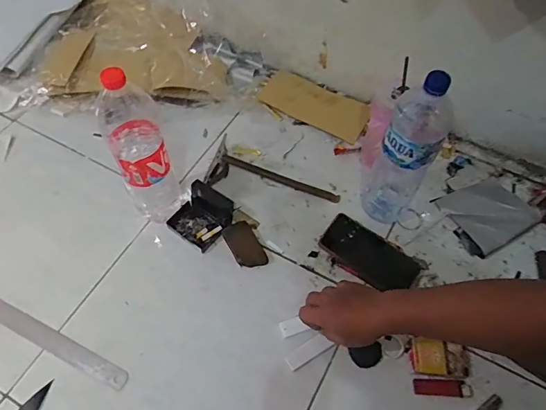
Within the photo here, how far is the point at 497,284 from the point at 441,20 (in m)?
0.69

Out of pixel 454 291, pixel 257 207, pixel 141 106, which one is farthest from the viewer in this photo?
pixel 141 106

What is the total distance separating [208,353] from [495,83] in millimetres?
699

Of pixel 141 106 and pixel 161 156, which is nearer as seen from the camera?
pixel 161 156

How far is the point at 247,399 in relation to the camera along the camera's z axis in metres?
0.66

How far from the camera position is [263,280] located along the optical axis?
0.76m

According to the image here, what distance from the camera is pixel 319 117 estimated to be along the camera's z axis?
1.01 meters

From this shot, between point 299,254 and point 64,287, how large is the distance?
0.41 m

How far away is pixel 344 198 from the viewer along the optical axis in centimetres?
86.3

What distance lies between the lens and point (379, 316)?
1.820 feet

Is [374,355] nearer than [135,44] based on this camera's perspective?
Yes

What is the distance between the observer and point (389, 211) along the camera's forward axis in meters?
0.83

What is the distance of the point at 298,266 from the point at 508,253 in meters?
0.39

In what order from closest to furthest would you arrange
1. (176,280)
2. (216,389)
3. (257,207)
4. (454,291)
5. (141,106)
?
1. (454,291)
2. (216,389)
3. (176,280)
4. (257,207)
5. (141,106)

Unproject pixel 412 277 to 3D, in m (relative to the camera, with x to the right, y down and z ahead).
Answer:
(0.244, 0.126, 0.767)

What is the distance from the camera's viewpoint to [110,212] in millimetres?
822

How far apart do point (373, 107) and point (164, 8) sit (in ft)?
1.56

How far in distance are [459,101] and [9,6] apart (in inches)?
41.47

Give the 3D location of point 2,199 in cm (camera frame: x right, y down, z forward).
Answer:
(-51.8, -1.1, 84.1)

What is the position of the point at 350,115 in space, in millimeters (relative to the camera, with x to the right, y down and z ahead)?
(169, -195, 955)

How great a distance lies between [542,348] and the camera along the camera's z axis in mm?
426

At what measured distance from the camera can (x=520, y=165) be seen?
922 millimetres

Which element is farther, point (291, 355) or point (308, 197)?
point (308, 197)
